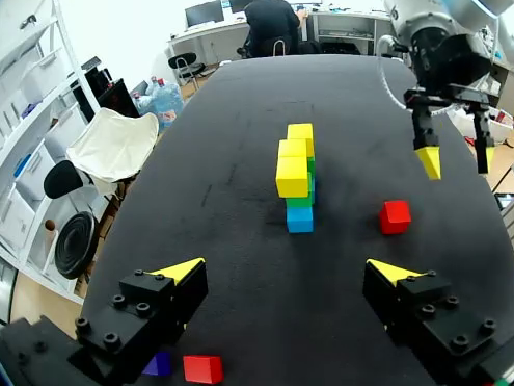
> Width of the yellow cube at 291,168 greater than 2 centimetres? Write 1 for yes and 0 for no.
1
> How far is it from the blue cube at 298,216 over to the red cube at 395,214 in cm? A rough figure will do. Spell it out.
Twelve centimetres.
